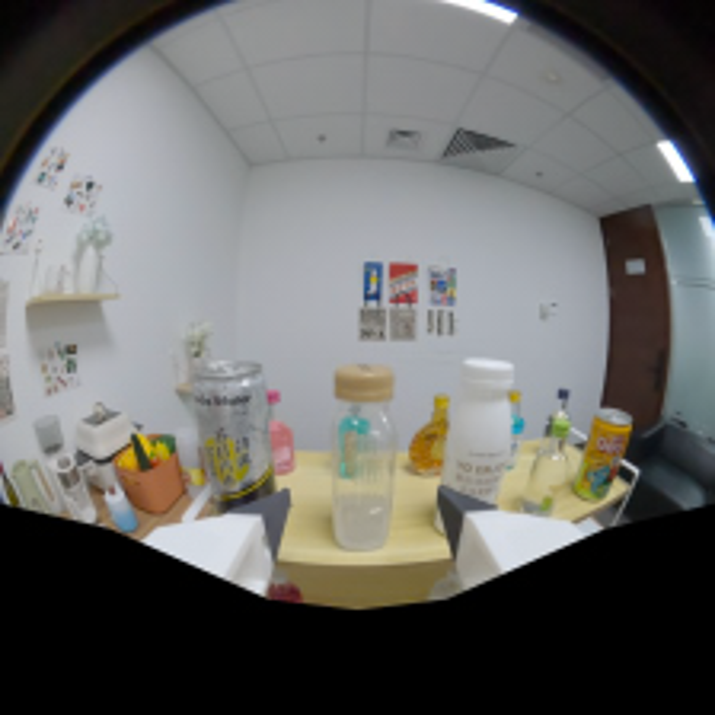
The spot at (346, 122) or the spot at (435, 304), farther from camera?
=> spot at (435, 304)
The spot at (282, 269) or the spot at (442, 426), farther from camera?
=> spot at (282, 269)
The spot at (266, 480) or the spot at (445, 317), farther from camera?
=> spot at (445, 317)
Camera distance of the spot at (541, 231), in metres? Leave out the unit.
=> 1.89
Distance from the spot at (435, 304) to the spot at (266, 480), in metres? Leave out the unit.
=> 1.98
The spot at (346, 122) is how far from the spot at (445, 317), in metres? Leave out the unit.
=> 1.61
